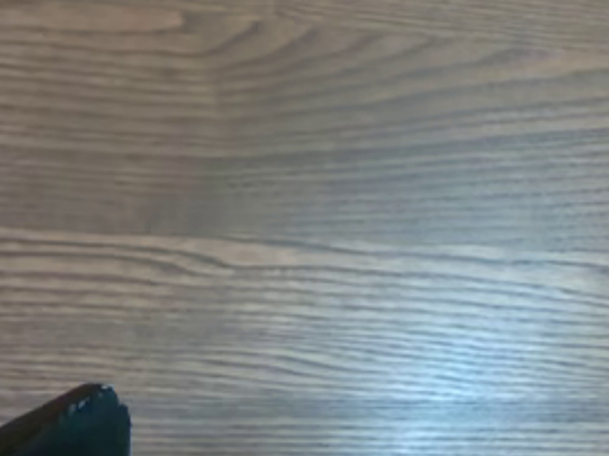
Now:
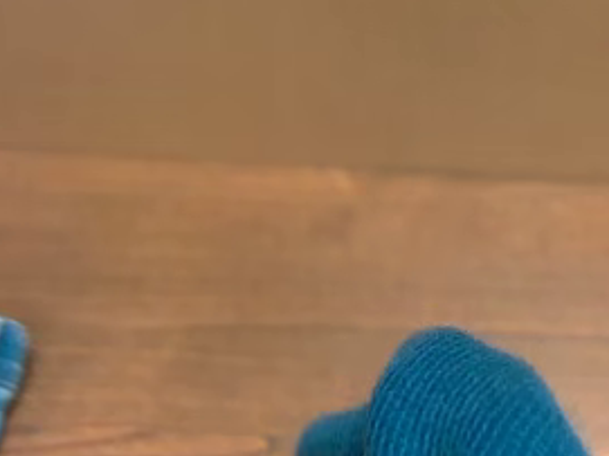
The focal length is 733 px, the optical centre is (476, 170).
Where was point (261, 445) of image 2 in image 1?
[176, 22]
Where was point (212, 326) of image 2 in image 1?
out of view
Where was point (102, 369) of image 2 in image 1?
out of view
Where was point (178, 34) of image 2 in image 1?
out of view
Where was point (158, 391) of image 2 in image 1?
out of view
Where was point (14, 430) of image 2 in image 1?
out of view
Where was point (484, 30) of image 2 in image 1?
out of view
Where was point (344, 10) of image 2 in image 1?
out of view
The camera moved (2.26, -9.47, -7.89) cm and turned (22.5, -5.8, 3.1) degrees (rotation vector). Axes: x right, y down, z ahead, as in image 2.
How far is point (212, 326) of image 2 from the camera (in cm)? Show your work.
Match in image 1: out of view, so can't triangulate
Depth ≈ 52.9 cm
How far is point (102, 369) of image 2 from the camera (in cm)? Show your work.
Match in image 1: out of view, so can't triangulate
Depth ≈ 49.7 cm
